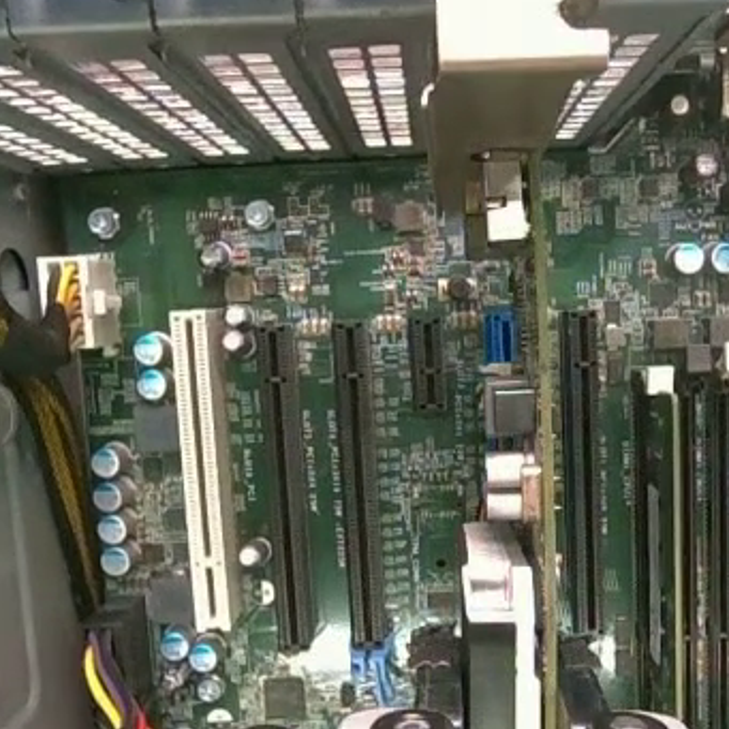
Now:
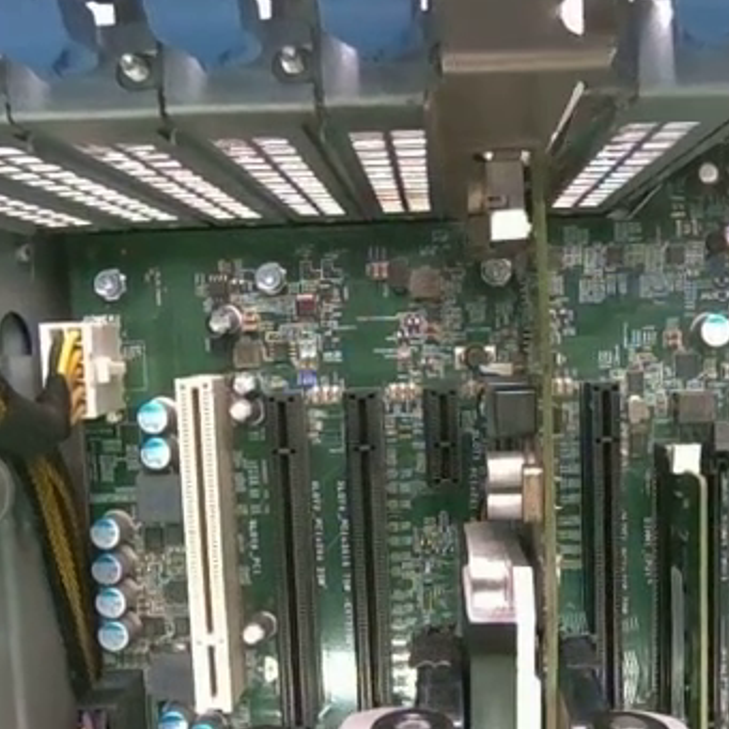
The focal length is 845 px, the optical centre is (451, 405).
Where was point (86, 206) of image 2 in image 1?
[80, 139]
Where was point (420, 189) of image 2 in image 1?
[400, 120]
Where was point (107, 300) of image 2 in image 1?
[102, 238]
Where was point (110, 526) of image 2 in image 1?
[109, 456]
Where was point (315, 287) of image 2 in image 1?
[302, 223]
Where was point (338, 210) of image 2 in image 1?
[324, 144]
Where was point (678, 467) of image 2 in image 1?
[653, 388]
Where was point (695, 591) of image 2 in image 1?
[671, 510]
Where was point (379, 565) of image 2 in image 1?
[369, 491]
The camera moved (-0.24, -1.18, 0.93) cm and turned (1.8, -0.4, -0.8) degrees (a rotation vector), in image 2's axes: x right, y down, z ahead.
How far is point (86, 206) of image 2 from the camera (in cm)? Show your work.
In image 1: (80, 139)
Lens distortion: small
Corrected for the turn = (80, 139) rotated by (-1.8, 0.4, 0.8) degrees = (94, 164)
Parallax in y = 164 - 206 = -42 px
Pixels from centre = 164 - 405 = -241 px
Depth = (focal length * move down - pixels from centre * move ahead) / parallax = (845 * (-1.18) - (-241) * 0.93) / (-42) = (-997.1 - (-224.13)) / (-42) = -772.97 / (-42) = 18.4 cm
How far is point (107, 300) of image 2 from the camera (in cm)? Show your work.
In image 1: (102, 238)
Lens distortion: small
Corrected for the turn = (102, 238) rotated by (-1.8, 0.4, 0.8) degrees = (113, 261)
Parallax in y = 261 - 300 = -39 px
Pixels from centre = 261 - 405 = -144 px
Depth = (focal length * move down - pixels from centre * move ahead) / parallax = (845 * (-1.18) - (-144) * 0.93) / (-39) = (-997.1 - (-133.92)) / (-39) = -863.18 / (-39) = 22.1 cm
